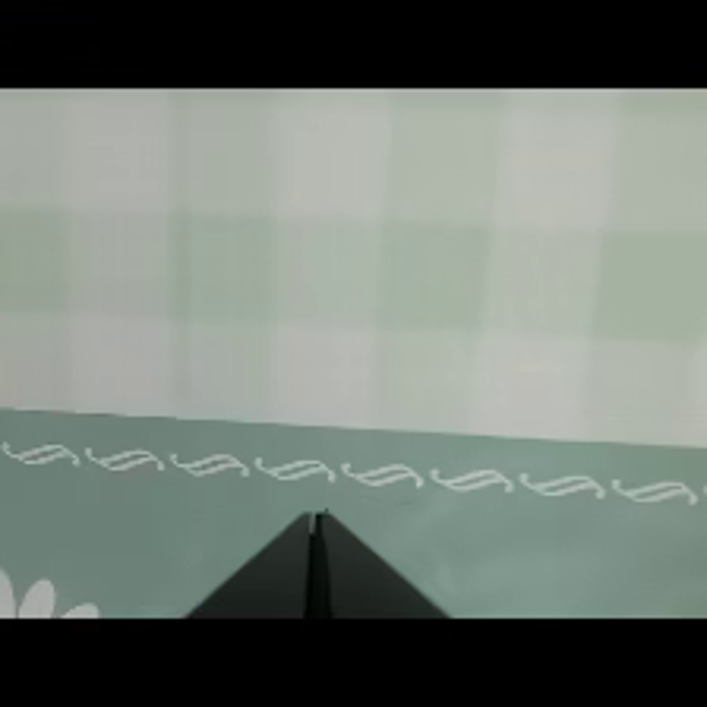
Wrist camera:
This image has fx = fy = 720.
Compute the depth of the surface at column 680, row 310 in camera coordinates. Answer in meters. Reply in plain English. The z-distance from the camera to the surface at column 680, row 310 is 0.274 m.
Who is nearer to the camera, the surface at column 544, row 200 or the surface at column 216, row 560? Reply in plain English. Between the surface at column 216, row 560 and the surface at column 544, row 200, the nearer to the camera turns out to be the surface at column 544, row 200.
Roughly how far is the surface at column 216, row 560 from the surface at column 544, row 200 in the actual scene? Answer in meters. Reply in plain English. distance from the surface at column 216, row 560 to the surface at column 544, row 200 is roughly 0.197 m
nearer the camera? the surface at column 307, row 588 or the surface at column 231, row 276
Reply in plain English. The surface at column 307, row 588 and the surface at column 231, row 276 differ in depth, and the closer of them is the surface at column 307, row 588.
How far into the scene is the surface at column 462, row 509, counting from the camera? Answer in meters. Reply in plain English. From the viewpoint of this photo, the surface at column 462, row 509 is 0.299 m away.
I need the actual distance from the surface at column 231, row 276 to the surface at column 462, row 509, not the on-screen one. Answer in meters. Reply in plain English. A string stretched from the surface at column 231, row 276 to the surface at column 462, row 509 would measure 0.134 m.
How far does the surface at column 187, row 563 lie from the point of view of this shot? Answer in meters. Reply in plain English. The distance from the camera to the surface at column 187, row 563 comes out to 0.315 m.
